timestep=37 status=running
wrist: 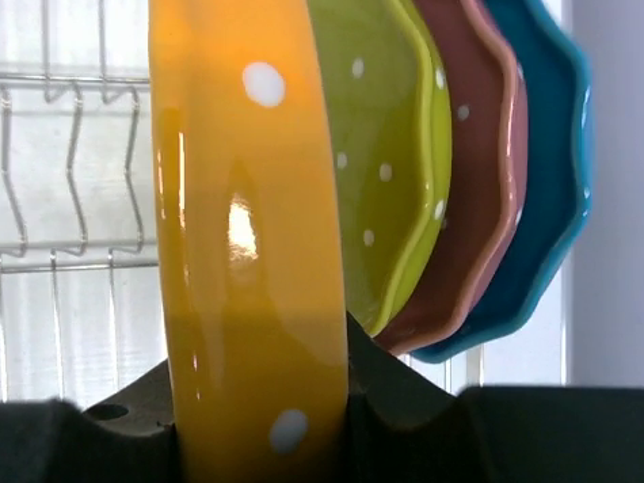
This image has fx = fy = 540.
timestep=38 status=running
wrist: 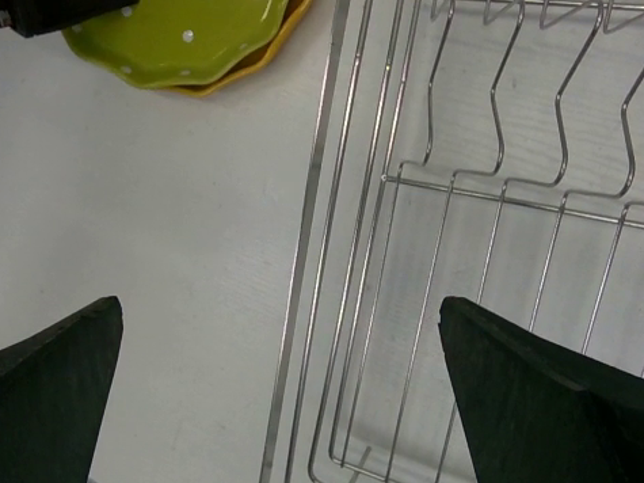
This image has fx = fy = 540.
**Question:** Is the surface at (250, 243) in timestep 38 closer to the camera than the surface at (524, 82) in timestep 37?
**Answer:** No.

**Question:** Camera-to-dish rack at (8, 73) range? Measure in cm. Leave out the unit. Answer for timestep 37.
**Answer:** 29.8

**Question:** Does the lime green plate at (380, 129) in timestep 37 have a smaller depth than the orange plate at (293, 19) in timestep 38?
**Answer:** Yes.

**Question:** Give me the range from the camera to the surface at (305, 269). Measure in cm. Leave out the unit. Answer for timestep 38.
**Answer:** 37.7

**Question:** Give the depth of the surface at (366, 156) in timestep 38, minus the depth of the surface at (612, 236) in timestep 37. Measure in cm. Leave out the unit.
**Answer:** -9.8

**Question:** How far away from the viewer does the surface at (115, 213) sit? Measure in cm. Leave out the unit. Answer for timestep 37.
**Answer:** 32.4

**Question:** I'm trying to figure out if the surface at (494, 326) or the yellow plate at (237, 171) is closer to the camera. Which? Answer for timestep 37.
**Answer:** yellow plate at (237, 171)

